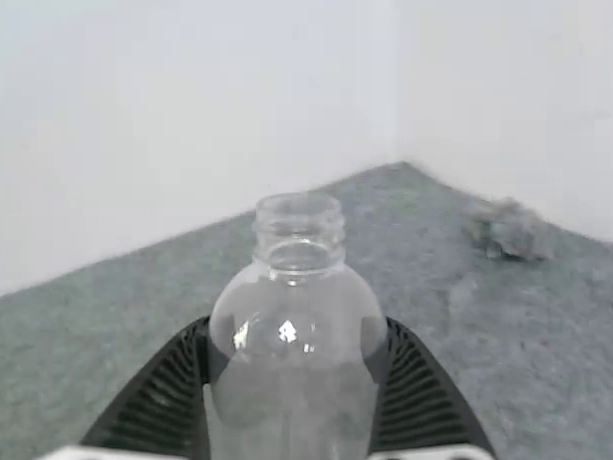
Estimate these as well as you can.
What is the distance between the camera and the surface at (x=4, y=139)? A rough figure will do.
The depth of the surface at (x=4, y=139) is 424 mm.
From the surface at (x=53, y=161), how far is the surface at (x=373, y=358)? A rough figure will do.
A string stretched from the surface at (x=53, y=161) to the surface at (x=373, y=358) would measure 445 mm.
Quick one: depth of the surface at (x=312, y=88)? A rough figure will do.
Relative to the camera, the surface at (x=312, y=88) sits at a depth of 560 mm.
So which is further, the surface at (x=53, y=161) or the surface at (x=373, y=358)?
Between the surface at (x=53, y=161) and the surface at (x=373, y=358), the one lying at greater depth is the surface at (x=53, y=161).
